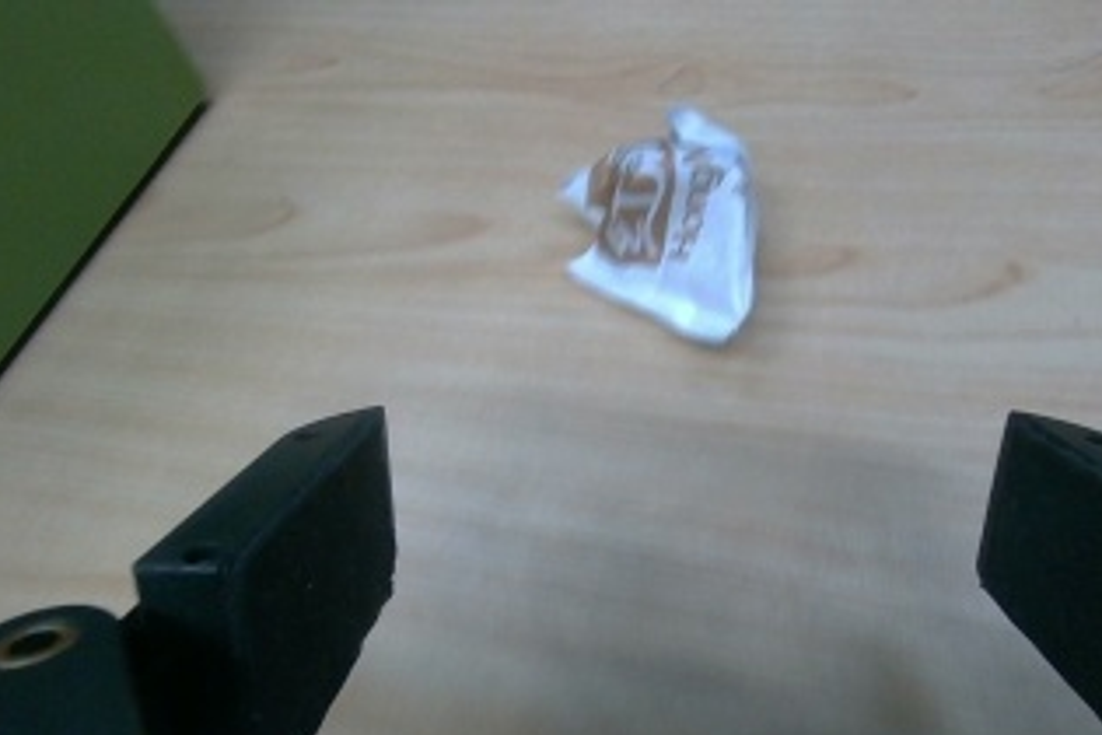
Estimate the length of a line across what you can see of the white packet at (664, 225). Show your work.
Physical size ≈ 3.3 cm
Endpoints: (592, 225), (753, 225)
Size in pixels = 753 - 592 = 161 px
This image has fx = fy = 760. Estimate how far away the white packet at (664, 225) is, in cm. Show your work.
Depth = focal length * physical size / size in pixels = 760 * 3.3 / 161 = 15.6 cm
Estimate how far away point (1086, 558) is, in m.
0.08
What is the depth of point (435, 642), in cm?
12.5
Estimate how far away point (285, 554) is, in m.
0.07
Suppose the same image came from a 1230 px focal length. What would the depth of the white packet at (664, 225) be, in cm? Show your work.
Depth = focal length * physical size / size in pixels = 1230 * 3.3 / 161 = 25.2 cm
